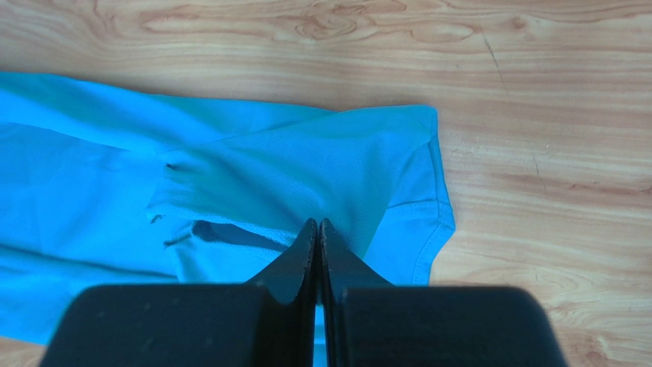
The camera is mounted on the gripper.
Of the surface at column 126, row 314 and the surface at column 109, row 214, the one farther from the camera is the surface at column 109, row 214.
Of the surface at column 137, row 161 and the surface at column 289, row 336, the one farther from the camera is the surface at column 137, row 161.
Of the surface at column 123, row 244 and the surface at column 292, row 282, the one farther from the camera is the surface at column 123, row 244.
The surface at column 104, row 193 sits 0.298m from the camera.
